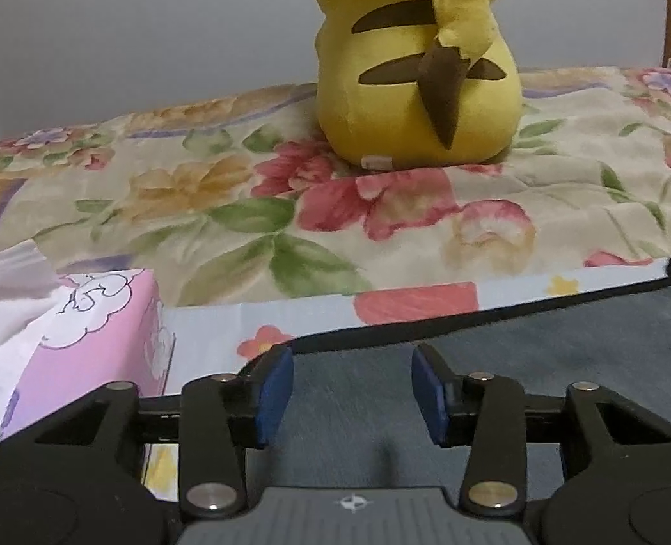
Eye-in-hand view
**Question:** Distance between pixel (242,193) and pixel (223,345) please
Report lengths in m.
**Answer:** 0.246m

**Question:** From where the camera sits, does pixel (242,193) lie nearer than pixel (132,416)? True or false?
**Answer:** false

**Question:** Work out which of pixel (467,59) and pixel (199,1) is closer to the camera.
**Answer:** pixel (467,59)

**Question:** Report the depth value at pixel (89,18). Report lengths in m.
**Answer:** 1.185m

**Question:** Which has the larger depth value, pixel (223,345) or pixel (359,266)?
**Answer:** pixel (359,266)

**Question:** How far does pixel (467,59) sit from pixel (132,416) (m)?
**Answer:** 0.409m

